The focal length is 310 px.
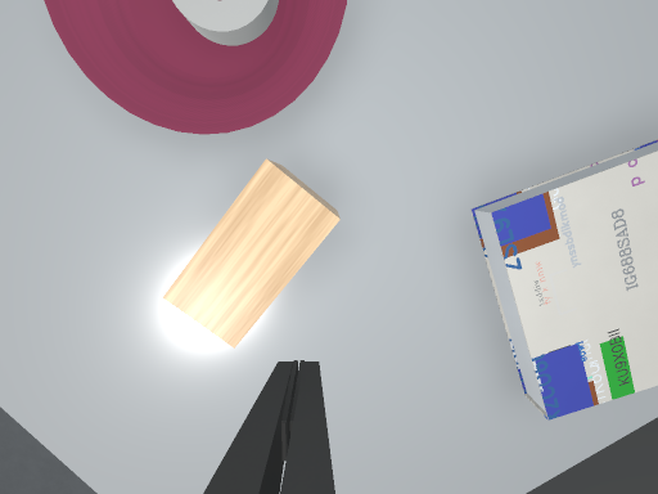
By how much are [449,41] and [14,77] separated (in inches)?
11.60

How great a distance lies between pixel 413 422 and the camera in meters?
0.263

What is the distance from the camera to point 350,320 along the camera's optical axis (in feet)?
0.803

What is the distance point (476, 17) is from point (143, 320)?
32.5cm

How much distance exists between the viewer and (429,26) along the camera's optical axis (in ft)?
0.668

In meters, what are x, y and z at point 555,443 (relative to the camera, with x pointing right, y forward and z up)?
(0.198, 0.268, -0.171)

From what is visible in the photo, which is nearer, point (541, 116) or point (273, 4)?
point (273, 4)

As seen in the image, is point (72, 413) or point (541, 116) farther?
point (72, 413)

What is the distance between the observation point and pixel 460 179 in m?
0.223

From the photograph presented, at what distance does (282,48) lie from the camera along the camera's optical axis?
19.9cm

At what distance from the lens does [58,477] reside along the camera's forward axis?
1.405m

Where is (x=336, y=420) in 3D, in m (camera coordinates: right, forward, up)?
(0.006, 0.263, -0.148)

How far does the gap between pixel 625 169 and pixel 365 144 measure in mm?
164

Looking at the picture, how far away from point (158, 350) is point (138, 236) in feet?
0.309

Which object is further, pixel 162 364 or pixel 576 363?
pixel 162 364

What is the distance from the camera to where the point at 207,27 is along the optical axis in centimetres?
18.3

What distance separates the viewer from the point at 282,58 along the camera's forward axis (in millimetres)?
199
